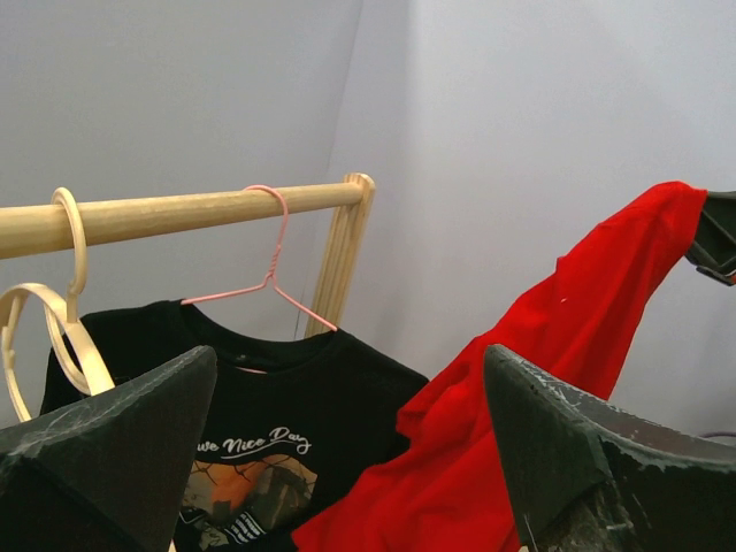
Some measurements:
Input: if the hand moves 290 millimetres straight ahead, does it still fall short of the red shirt near x=561, y=328
Output: No.
Input: Is the red shirt near x=561, y=328 found on the right side of the jaws from the camera's view?
Output: Yes.
